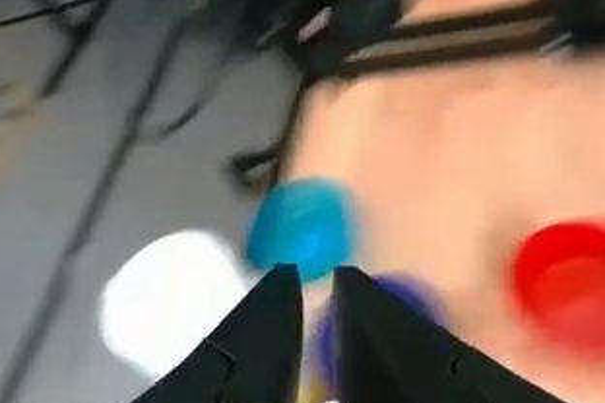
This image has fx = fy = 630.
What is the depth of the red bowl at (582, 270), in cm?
52.7
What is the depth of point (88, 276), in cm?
198.8
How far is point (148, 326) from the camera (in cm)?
43.5
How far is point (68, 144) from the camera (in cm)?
250.5
